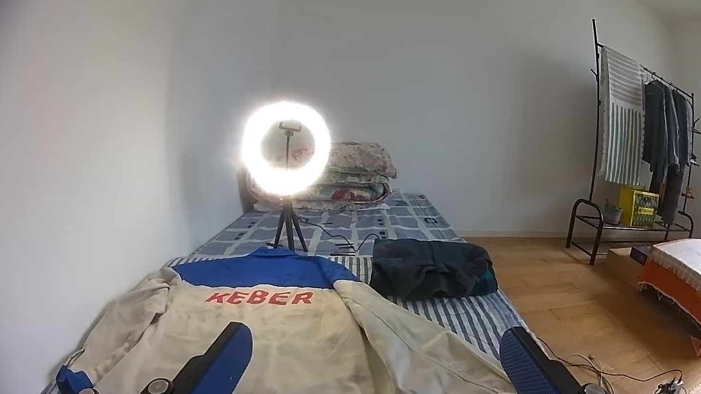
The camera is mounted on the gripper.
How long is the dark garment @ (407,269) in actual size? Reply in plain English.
At its longest, the dark garment @ (407,269) measures roughly 0.336 m.
